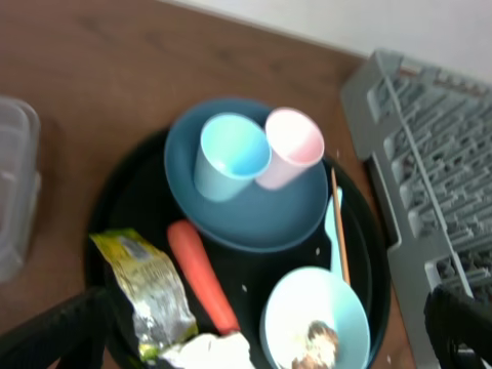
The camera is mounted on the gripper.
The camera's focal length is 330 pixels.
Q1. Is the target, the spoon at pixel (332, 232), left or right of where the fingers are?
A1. right

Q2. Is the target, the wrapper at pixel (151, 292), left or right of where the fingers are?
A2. left

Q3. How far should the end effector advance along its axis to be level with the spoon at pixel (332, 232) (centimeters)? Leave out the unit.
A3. 29.8

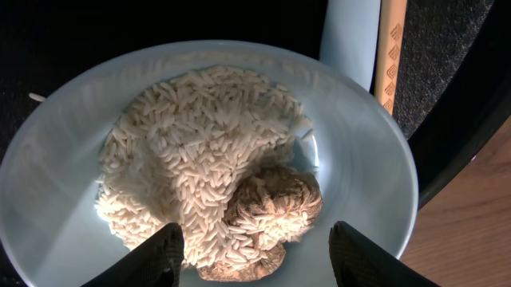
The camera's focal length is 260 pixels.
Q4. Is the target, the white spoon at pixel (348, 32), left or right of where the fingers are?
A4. right

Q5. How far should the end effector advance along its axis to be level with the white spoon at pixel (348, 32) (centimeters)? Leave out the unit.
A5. 3.0

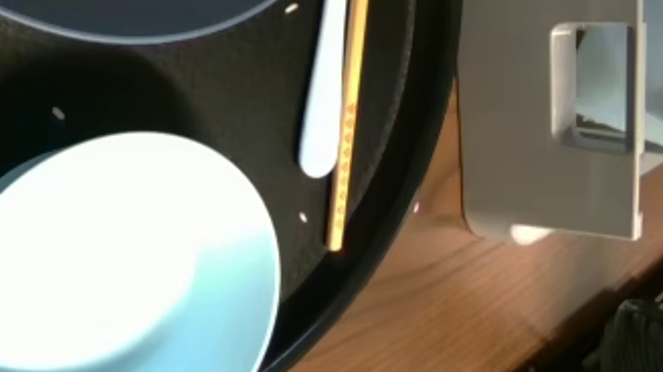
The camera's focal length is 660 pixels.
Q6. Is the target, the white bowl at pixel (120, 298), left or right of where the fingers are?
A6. left

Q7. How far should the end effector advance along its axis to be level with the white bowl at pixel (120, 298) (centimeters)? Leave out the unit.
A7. 12.3

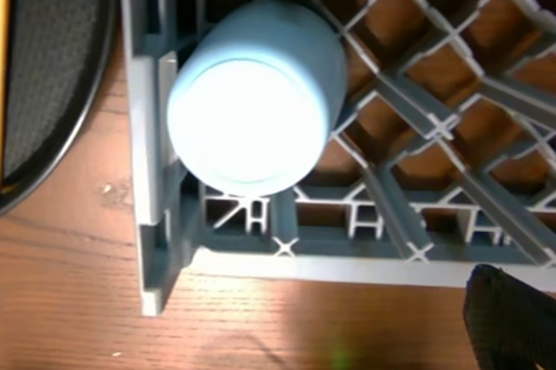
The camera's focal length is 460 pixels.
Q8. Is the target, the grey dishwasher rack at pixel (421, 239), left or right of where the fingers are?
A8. right

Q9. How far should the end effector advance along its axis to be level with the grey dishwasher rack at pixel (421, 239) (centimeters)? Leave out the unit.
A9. 7.6

